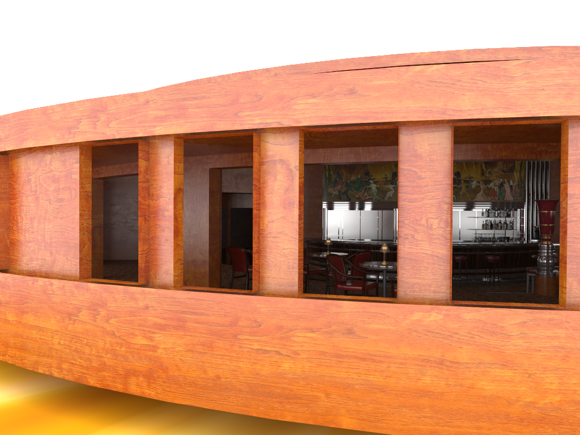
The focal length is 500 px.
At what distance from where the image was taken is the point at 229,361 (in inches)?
177

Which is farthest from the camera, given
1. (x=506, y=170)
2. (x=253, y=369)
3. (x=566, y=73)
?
(x=506, y=170)

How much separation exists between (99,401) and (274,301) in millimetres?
3007

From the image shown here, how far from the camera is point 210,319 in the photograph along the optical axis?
4.57 meters

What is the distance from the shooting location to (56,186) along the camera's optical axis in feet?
19.0

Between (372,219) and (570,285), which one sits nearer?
(570,285)

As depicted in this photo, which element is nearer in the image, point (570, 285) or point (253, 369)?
point (570, 285)

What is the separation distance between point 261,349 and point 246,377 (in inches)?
11.9

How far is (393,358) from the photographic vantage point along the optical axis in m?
4.05

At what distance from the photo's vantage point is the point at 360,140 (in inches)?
245

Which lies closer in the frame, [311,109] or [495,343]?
[495,343]

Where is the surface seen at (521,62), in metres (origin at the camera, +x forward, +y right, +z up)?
(3.82, 1.76, 1.23)

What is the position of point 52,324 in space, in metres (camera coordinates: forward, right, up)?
(5.50, -2.60, -1.10)

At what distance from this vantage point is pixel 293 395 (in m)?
4.30

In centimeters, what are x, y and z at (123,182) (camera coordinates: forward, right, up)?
(1494, -496, 126)

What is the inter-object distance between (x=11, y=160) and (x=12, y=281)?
1.55 meters

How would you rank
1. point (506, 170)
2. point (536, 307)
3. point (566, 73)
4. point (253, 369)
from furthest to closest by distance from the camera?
point (506, 170)
point (253, 369)
point (536, 307)
point (566, 73)

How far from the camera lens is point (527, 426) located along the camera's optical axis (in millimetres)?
3841

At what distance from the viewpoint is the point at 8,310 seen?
598 cm

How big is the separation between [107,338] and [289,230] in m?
2.22

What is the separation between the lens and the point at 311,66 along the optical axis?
7.11 m

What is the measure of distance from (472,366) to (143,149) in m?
3.60

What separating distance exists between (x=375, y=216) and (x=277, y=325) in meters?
12.3
